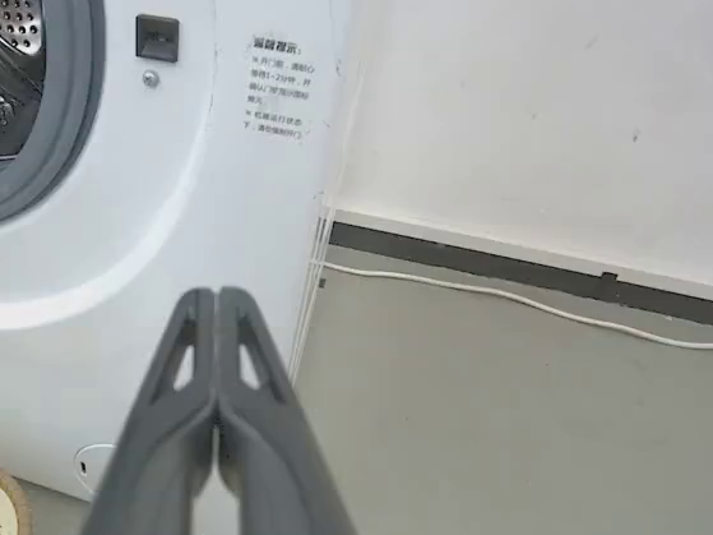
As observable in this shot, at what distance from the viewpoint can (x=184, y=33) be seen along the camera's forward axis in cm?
32.8

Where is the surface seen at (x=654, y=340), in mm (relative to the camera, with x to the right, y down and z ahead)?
(406, 105, 980)

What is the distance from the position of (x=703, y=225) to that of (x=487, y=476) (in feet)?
1.457

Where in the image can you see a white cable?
(610,324)

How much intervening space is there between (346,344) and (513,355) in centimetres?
22.6

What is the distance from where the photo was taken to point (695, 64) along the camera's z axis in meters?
0.820

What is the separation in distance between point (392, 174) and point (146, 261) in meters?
0.573

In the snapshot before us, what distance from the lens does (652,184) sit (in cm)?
89.5

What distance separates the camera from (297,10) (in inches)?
11.82

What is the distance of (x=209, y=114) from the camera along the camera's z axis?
0.333 m

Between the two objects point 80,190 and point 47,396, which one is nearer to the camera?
point 80,190

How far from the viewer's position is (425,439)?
2.502 ft

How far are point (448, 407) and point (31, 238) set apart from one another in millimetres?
559

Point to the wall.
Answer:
(665, 8)

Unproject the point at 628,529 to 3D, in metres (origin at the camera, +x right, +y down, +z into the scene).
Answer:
(0.287, 0.283, 0.728)

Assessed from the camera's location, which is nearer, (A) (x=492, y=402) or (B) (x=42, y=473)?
(B) (x=42, y=473)

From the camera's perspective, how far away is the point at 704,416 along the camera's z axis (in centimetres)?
88.5

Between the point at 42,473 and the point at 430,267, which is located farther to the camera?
the point at 430,267

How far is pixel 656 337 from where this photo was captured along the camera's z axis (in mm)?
977
